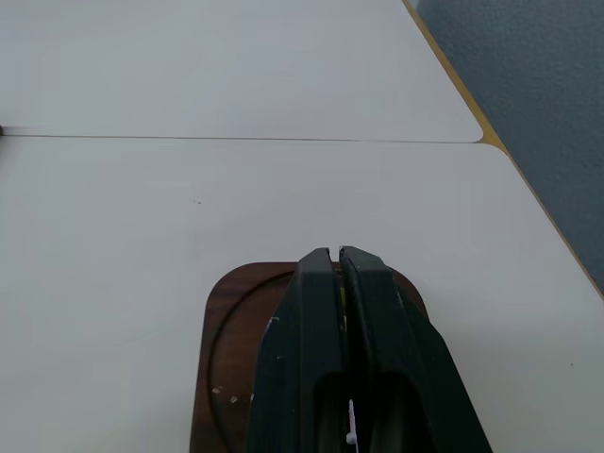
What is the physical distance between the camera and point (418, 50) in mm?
346

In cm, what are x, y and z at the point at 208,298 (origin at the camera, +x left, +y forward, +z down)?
(3.4, 14.1, 2.8)

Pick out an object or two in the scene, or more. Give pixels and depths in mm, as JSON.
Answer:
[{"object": "tray", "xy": [227, 320], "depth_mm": 136}]

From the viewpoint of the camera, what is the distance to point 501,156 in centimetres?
23.7

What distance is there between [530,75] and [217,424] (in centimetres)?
44.1

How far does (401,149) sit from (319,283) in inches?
7.31

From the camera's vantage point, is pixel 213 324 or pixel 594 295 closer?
pixel 213 324

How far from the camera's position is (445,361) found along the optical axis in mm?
61

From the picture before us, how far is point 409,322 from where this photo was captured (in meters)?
0.066

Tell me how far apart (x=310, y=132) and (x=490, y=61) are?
1.083 feet

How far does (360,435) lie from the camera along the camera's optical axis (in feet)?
0.212

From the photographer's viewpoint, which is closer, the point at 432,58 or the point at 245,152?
the point at 245,152

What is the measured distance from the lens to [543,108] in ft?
1.228

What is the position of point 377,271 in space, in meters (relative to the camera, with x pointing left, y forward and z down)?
(-0.016, 0.076, 0.010)

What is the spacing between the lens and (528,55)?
38.8 centimetres

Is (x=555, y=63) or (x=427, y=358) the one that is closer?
(x=427, y=358)

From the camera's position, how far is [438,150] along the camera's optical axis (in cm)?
23.9

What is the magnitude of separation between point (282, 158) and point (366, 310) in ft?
0.556
